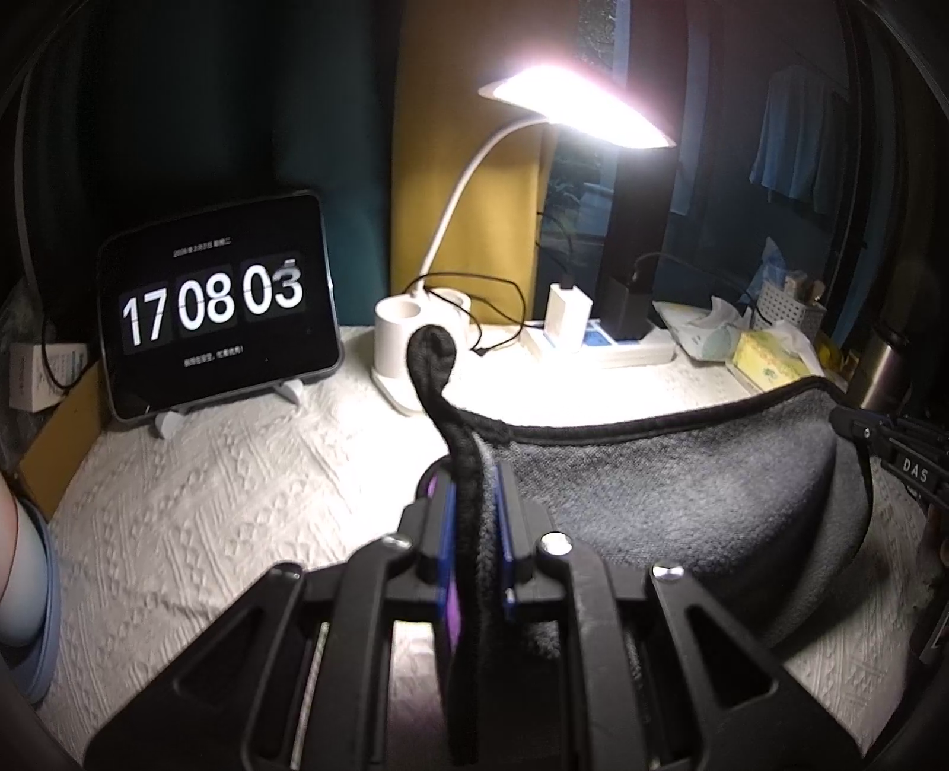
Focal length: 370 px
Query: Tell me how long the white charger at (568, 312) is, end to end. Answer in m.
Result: Roughly 0.071 m
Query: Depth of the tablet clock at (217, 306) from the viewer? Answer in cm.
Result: Roughly 26.9 cm
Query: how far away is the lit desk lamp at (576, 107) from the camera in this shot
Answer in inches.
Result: Roughly 5.6 in
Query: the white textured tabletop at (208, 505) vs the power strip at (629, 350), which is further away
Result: The power strip
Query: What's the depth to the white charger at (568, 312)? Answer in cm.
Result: Roughly 34.2 cm
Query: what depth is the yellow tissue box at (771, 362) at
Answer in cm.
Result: Roughly 31.3 cm
